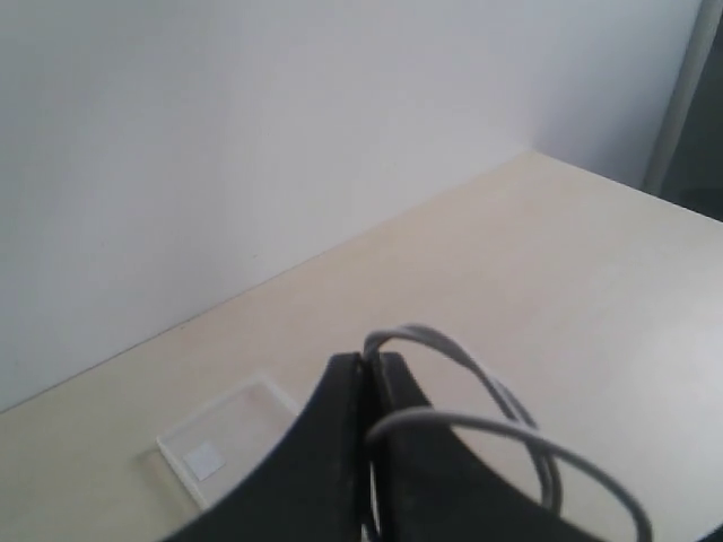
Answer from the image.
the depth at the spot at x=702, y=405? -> 52.1 centimeters
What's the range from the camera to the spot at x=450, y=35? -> 69.1 centimeters
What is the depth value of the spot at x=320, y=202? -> 67.3 centimeters
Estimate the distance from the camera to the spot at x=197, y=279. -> 60.1 centimeters
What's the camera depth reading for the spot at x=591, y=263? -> 69.7 centimeters
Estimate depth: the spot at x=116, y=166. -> 48.6 centimeters
